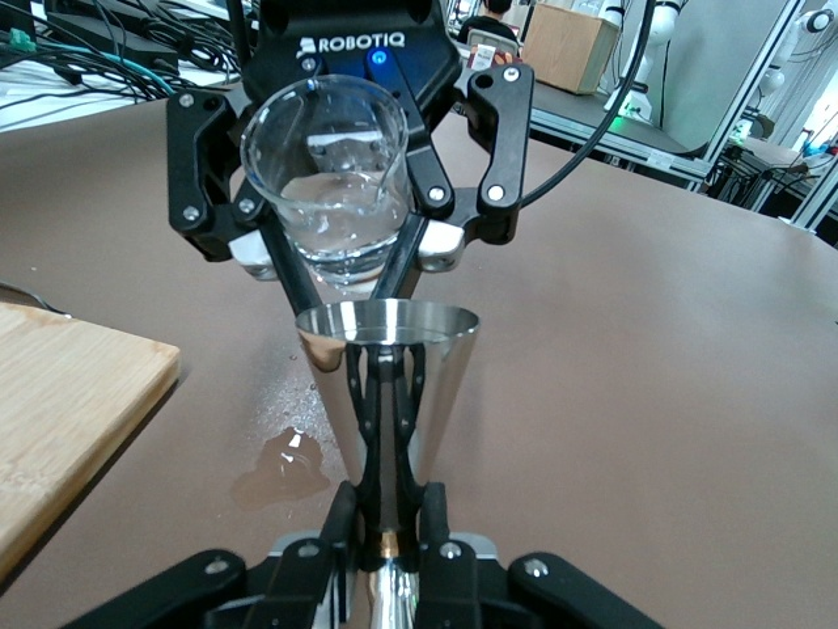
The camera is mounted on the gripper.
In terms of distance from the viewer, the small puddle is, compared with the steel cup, farther.
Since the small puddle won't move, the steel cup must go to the left in the image to meet it.
